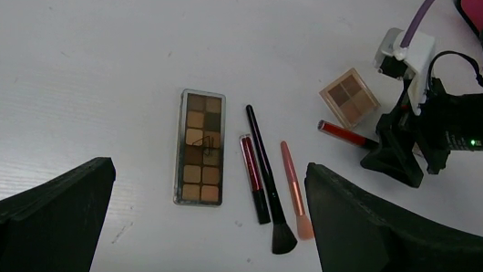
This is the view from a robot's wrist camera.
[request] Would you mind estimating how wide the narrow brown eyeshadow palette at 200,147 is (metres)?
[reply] 0.051
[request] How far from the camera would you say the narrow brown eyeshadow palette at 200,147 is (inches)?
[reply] 15.8
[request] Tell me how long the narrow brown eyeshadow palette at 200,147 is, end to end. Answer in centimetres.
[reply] 12.9
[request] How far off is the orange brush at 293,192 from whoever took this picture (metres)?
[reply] 0.423
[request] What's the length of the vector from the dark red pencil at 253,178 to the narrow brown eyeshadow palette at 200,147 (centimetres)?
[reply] 7.0
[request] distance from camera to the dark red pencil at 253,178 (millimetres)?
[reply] 410
